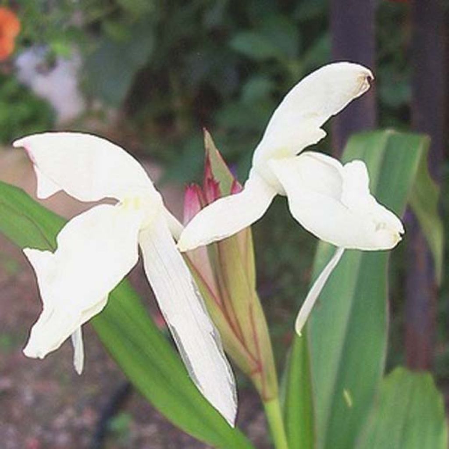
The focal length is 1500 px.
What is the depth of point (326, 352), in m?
0.550
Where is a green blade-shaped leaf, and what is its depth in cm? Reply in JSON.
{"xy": [429, 214], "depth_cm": 59.1}
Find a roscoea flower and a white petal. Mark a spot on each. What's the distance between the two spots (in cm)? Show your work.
Roscoea flower: pixel (116, 256), depth ~ 37.4 cm
White petal: pixel (187, 319), depth ~ 38.4 cm
Gap across the image ~ 2.4 cm
Depth gap = 38.4 - 37.4 = 1.0 cm
Straight-line distance = sqrt(gap across the image**2 + depth gap**2) = sqrt(2.4**2 + 1.0**2) = 2.6 cm
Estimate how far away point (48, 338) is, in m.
0.359
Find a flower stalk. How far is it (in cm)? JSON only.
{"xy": [234, 290], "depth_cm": 42.4}
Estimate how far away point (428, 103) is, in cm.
71.0
